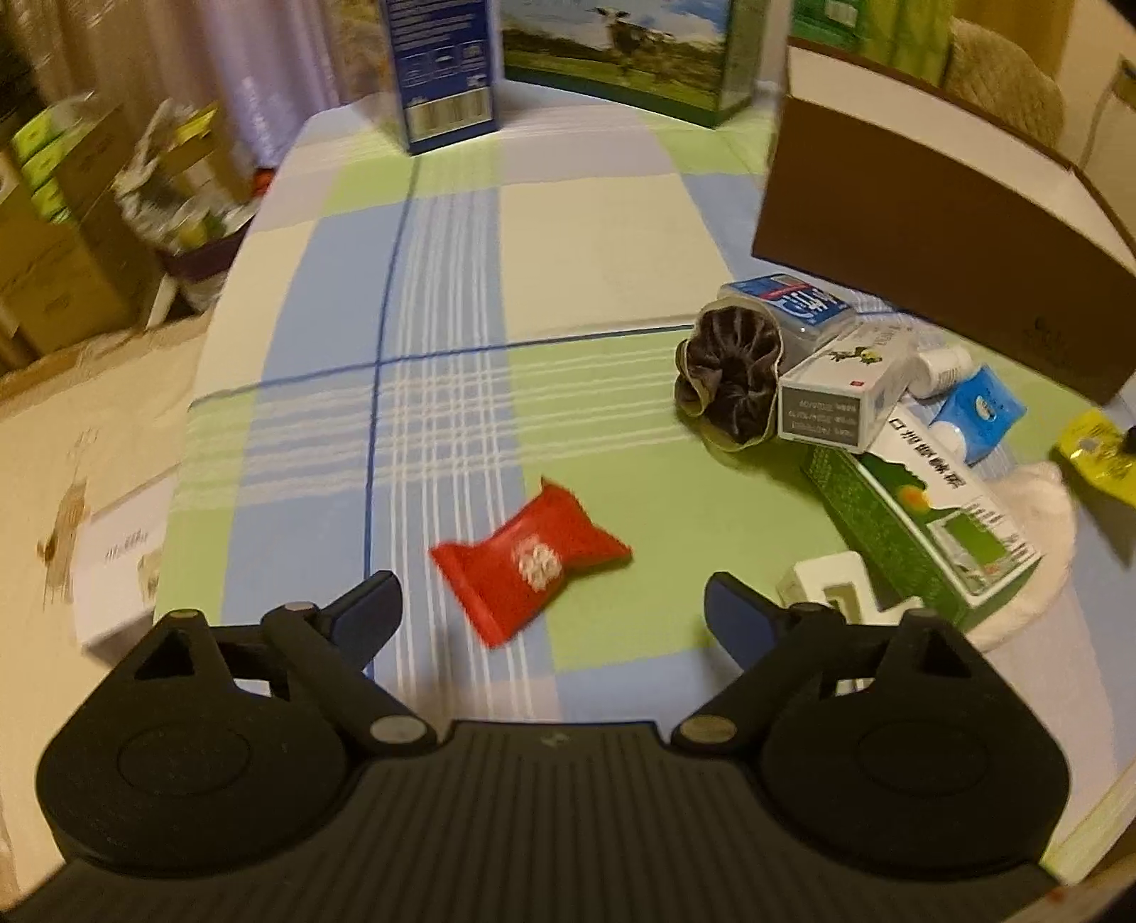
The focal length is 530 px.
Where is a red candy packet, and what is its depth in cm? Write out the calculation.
Location: (503, 578)
Opposite edges: (459, 601), (589, 519)
Size in the image = √((589 − 459)² + (601 − 519)²) = 154 px
True size ≈ 6.0 cm
Distance from the camera = focal length × true size ÷ size in the image = 530 × 6.0 ÷ 154 = 20.6 cm
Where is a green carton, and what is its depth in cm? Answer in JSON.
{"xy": [909, 504], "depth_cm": 17.3}
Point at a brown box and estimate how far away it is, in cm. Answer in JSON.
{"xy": [897, 190], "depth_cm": 23.6}
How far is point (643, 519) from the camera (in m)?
0.225
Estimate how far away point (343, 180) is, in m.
0.395
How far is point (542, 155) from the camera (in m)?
0.403
